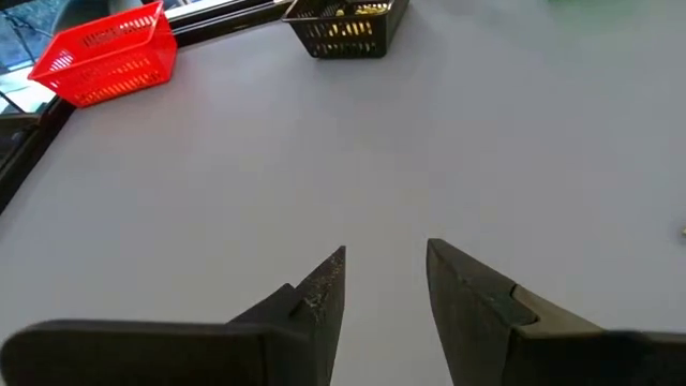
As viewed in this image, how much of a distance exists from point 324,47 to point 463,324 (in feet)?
1.15

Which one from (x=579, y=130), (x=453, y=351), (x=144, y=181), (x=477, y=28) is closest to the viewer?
(x=453, y=351)

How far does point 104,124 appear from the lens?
40.1 cm

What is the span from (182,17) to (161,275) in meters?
0.43

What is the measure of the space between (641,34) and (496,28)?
4.68 inches

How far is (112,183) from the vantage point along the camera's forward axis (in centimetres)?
32.6

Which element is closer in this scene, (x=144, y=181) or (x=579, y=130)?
(x=579, y=130)

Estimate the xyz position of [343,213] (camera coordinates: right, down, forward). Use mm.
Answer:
(-2, 12, 245)

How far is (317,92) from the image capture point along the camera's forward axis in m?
0.35

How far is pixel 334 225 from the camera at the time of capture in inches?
9.42

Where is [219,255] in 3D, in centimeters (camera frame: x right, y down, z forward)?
(-9.0, 4.2, 24.5)

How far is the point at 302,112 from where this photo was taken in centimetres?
33.1

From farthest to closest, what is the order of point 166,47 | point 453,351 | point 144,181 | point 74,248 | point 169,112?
point 166,47
point 169,112
point 144,181
point 74,248
point 453,351

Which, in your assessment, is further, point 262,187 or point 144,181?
point 144,181

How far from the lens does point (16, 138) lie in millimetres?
395

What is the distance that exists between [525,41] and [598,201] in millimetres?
190

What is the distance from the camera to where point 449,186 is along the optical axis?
0.24 m

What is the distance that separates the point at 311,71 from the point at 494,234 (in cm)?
26.1

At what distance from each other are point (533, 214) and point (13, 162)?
492 mm

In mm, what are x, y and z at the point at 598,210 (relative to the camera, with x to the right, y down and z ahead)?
(150, 8, 204)

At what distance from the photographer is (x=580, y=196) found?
21.2 cm

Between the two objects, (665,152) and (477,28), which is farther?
(477,28)

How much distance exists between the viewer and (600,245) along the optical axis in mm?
191
